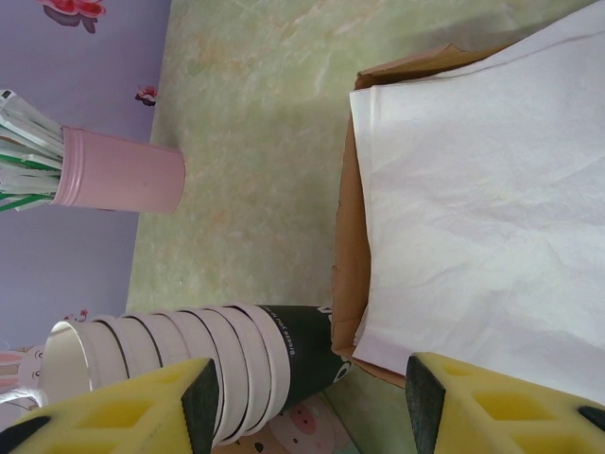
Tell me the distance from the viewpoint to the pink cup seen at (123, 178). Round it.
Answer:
19 inches.
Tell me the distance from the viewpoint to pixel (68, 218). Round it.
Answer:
25 inches.
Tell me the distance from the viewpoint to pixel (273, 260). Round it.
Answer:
16 inches.
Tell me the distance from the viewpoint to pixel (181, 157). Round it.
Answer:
22 inches.
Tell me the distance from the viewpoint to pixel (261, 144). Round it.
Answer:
17 inches.
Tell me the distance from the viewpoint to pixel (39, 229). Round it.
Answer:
24 inches.
